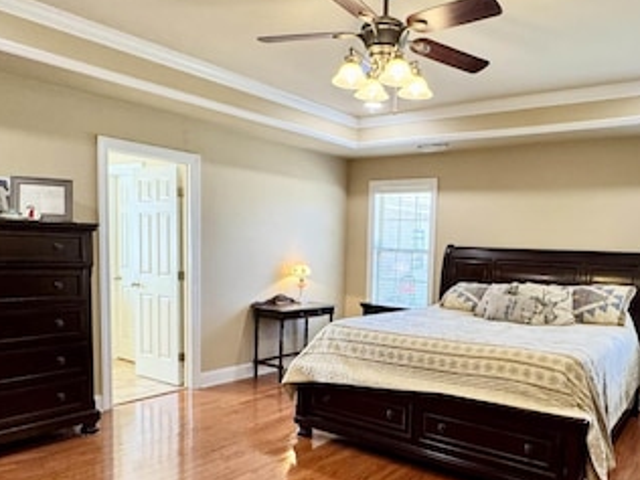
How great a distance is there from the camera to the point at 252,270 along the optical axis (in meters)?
5.88

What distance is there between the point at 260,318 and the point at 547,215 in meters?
3.08

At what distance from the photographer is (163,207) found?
18.2 feet

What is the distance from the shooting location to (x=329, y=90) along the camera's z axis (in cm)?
510

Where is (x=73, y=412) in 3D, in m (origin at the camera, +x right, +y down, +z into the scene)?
(-1.65, 1.21, 4.10)

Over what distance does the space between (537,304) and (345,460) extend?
1956 mm

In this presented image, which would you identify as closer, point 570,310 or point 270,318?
point 570,310

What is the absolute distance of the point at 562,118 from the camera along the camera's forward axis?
15.0ft

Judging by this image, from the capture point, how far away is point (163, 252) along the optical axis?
5.57m

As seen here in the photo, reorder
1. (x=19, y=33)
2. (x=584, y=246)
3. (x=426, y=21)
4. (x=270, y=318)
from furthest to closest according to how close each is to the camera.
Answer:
(x=270, y=318)
(x=584, y=246)
(x=19, y=33)
(x=426, y=21)

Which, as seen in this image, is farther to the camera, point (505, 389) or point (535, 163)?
point (535, 163)

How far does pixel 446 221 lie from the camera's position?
5.97 meters

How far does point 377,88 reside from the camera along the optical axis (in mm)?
3002

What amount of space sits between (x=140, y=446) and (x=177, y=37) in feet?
9.08

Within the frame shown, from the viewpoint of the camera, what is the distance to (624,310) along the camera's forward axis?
4268 mm

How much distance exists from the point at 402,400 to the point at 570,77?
9.16 feet

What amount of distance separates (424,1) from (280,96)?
2267 millimetres

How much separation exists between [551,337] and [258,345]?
328 cm

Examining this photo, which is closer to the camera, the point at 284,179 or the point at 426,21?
the point at 426,21

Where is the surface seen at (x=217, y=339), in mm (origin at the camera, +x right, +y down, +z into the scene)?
(-944, 987, 5611)

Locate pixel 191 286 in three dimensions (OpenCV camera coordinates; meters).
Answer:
(-1.12, 0.45, 5.38)

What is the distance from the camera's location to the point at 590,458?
2.67 m

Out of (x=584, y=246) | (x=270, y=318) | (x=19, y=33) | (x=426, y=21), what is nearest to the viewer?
(x=426, y=21)
